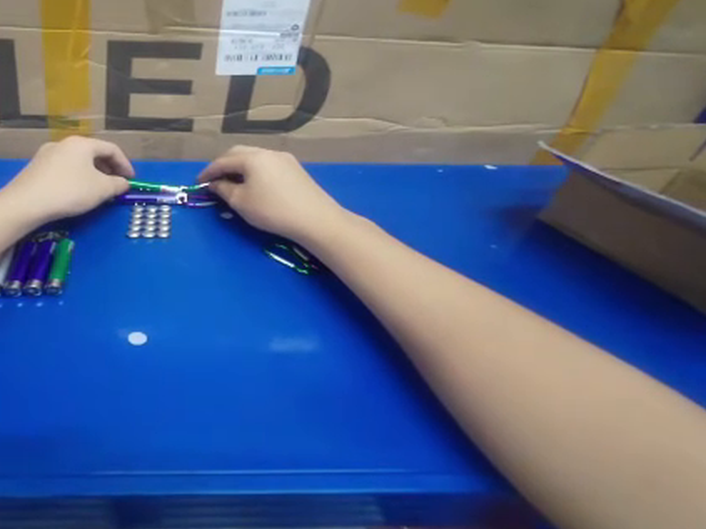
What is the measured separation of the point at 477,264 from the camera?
1.605ft

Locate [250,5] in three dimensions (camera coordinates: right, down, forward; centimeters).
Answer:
(-7.1, -29.2, 41.9)

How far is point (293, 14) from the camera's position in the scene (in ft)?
1.449

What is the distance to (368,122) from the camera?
58.0cm

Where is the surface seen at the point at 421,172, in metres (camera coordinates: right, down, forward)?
(0.072, -0.133, 0.636)

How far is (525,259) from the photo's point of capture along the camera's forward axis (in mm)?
511

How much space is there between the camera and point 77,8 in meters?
0.362

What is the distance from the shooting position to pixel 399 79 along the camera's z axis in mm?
546

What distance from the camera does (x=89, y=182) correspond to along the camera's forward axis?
1.128ft

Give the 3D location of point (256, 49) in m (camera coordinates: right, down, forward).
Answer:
(-0.072, -0.256, 0.456)

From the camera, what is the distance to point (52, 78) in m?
0.408

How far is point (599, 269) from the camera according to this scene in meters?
0.523
